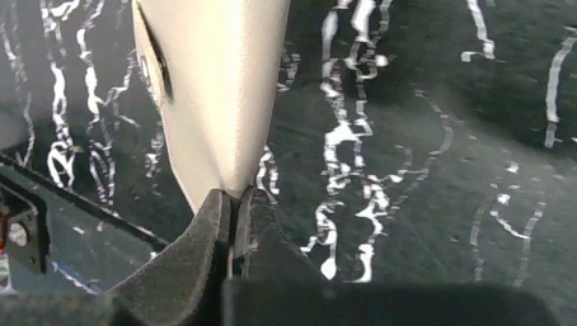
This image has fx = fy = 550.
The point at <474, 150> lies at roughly 22.0 centimeters from the camera.
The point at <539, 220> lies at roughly 21.6 centimeters from the camera.
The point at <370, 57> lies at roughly 23.0 centimeters from the camera.
